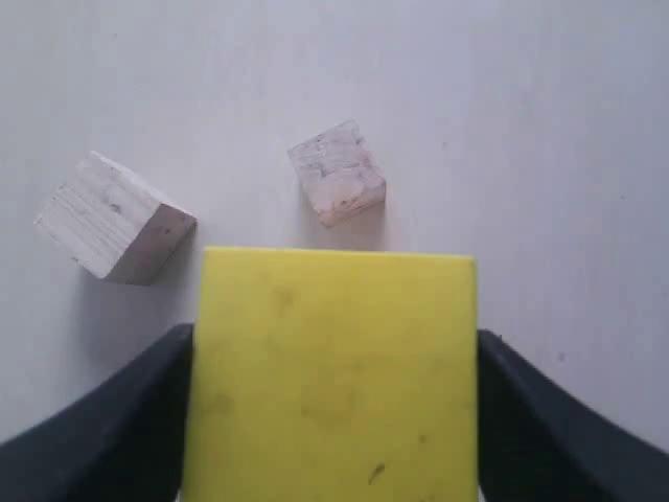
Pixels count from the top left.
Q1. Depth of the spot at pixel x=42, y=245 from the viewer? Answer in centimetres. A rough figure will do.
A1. Somewhere near 31 cm.

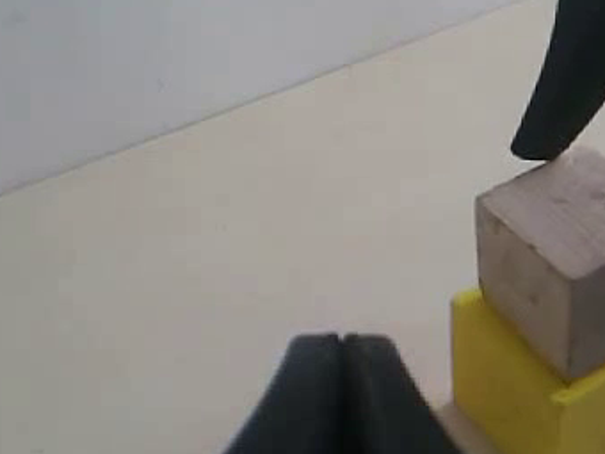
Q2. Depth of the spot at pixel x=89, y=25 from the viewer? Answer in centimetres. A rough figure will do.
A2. Somewhere near 62 cm.

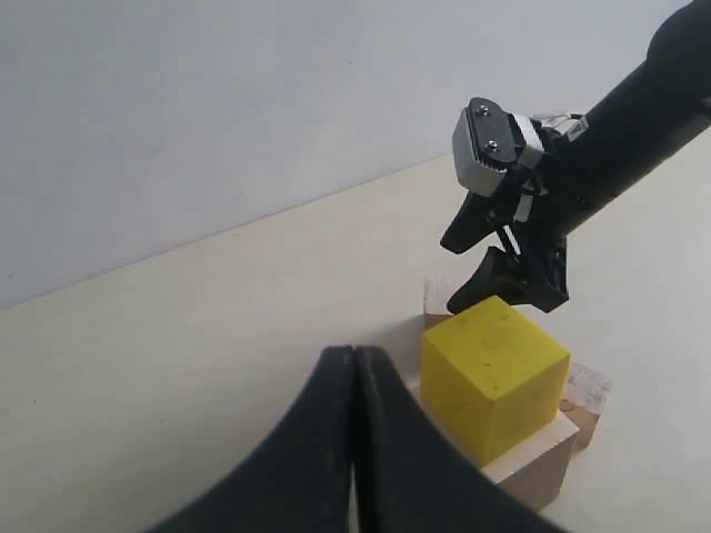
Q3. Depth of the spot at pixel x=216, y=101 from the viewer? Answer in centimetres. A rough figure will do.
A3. Somewhere near 57 cm.

